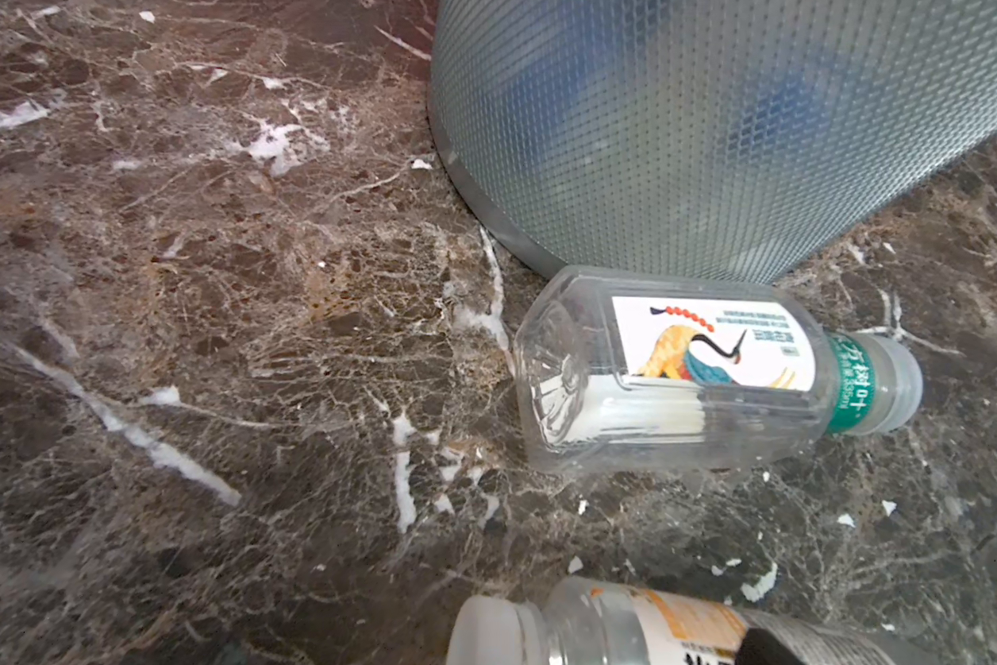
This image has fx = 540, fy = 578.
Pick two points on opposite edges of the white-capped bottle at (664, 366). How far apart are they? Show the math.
Physical span: about 16.3 cm
Edge pixels: (516, 371), (912, 358)
Apparent span = sqrt((912 - 516)^2 + (371 - 358)^2) = 396 px
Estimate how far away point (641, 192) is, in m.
0.193
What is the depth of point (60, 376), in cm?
17.3
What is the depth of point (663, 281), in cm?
18.1
